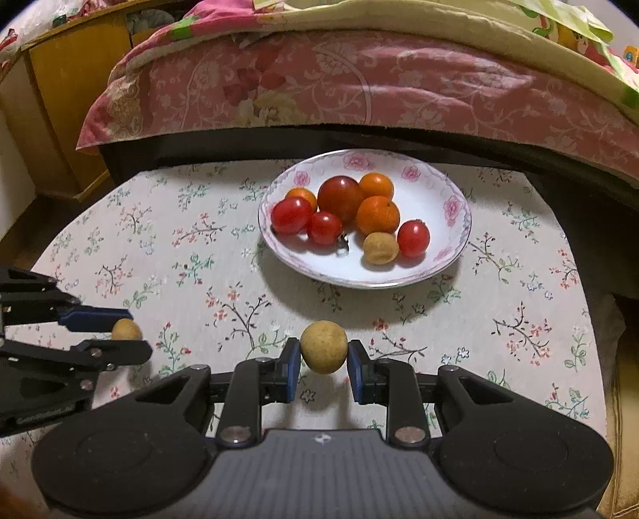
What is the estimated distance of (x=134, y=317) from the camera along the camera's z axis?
0.757 ft

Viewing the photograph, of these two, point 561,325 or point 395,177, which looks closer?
point 561,325

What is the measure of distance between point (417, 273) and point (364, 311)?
0.049 metres

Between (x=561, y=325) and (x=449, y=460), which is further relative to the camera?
(x=561, y=325)

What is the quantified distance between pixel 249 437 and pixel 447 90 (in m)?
0.316

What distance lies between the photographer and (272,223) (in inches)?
9.41

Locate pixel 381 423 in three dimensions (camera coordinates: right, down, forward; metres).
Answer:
(0.037, 0.090, 0.169)

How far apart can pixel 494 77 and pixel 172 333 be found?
0.382 m

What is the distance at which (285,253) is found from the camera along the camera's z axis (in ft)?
0.751

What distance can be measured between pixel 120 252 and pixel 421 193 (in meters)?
0.332

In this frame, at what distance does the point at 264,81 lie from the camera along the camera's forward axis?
282 mm

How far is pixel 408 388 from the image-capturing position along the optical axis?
0.079 meters

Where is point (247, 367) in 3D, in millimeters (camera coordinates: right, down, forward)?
(-24, 29, 92)

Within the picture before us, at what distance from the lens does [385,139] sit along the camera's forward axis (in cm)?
29.0

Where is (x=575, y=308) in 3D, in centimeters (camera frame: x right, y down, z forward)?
(22.4, 2.7, 19.4)

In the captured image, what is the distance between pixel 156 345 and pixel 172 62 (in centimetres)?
36.5

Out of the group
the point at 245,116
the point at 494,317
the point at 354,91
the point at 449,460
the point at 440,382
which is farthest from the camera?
the point at 245,116

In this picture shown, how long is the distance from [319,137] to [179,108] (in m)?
0.208

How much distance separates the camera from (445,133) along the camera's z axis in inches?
10.58

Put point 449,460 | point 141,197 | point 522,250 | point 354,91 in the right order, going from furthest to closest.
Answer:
point 141,197 → point 354,91 → point 522,250 → point 449,460

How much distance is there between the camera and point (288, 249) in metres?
0.241

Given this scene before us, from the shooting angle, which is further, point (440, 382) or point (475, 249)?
point (475, 249)

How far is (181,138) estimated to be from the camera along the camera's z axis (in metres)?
0.359
